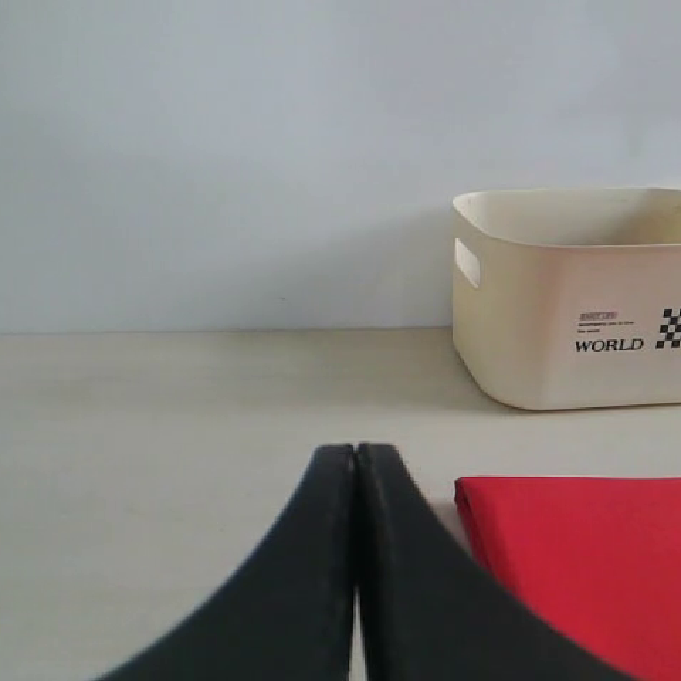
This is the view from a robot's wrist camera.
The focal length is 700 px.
| claw tip to the red cloth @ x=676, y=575 distance (inches) | 13.5 |
